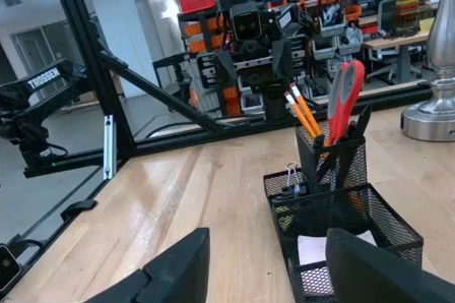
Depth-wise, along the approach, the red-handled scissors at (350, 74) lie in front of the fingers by 27.4 cm.
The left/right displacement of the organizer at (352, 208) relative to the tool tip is 11.3 cm to the right.
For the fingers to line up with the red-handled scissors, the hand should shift 11.2 cm to the right.
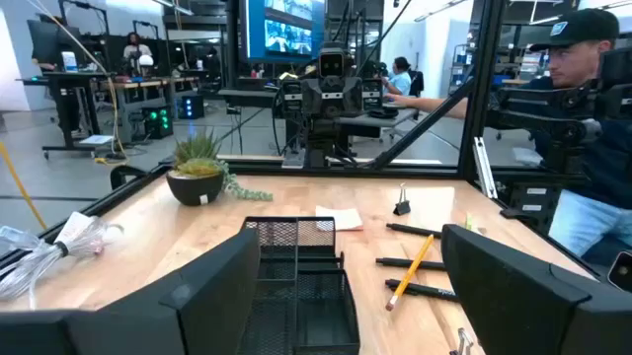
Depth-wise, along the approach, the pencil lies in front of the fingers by 19.6 cm.
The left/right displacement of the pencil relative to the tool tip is 8.0 cm to the right.
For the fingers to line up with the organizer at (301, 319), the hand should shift 2.8 cm to the left.
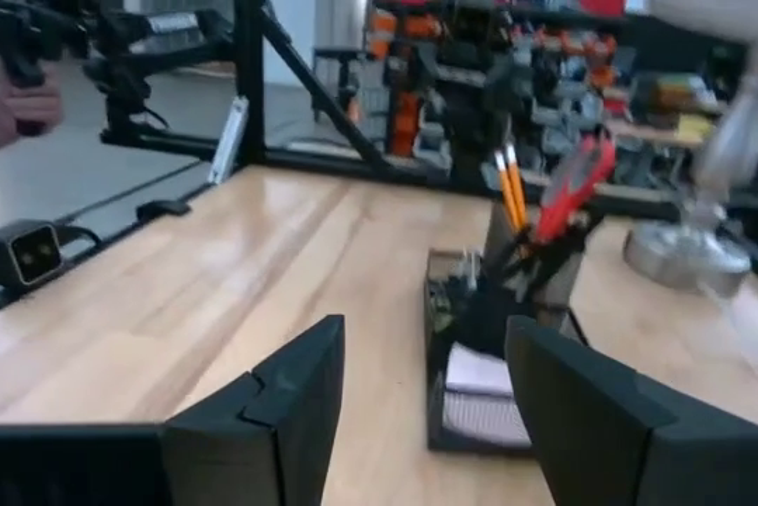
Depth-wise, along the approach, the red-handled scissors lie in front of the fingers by 25.8 cm.
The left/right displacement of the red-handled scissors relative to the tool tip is 14.9 cm to the right.
